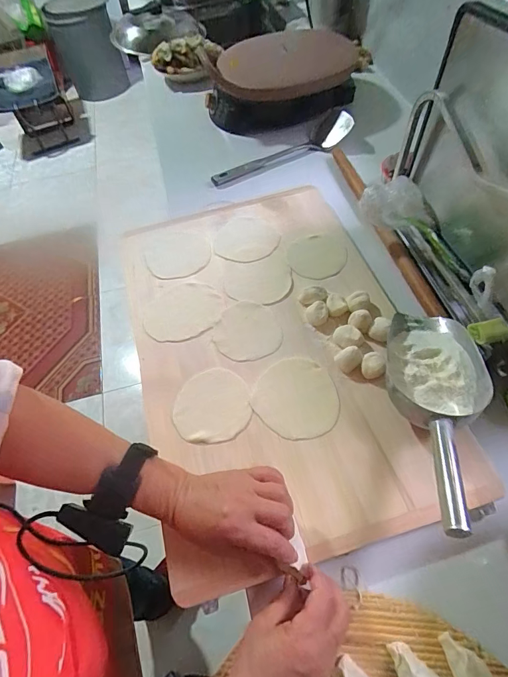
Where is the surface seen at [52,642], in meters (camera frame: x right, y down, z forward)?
(-0.140, 0.212, 0.260)

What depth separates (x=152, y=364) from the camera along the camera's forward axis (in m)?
0.50

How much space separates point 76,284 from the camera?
1.59 m

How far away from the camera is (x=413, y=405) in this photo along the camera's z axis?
1.309 feet

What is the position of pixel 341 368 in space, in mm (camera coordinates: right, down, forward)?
(113, 39, 482)

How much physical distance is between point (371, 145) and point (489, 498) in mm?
697

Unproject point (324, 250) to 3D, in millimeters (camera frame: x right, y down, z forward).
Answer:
(113, -140, 596)

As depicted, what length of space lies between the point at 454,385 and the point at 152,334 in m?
0.40

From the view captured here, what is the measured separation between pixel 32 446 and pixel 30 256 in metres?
1.60

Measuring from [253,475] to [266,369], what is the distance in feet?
0.52

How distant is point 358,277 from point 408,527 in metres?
0.35

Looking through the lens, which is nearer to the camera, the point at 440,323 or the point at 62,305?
the point at 440,323

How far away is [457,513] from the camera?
0.32m

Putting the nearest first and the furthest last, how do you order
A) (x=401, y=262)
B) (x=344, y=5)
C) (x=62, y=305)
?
(x=401, y=262), (x=344, y=5), (x=62, y=305)

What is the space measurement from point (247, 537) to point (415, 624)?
7.33 inches

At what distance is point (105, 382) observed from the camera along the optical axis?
1397 millimetres

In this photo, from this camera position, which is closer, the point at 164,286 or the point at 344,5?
the point at 164,286

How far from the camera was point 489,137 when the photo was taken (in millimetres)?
523

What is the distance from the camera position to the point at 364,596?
0.37 metres

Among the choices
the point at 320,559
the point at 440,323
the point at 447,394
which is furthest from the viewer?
the point at 440,323

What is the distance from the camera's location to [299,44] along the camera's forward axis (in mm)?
908

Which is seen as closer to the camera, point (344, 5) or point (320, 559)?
point (320, 559)

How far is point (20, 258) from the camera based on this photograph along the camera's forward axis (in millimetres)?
1658
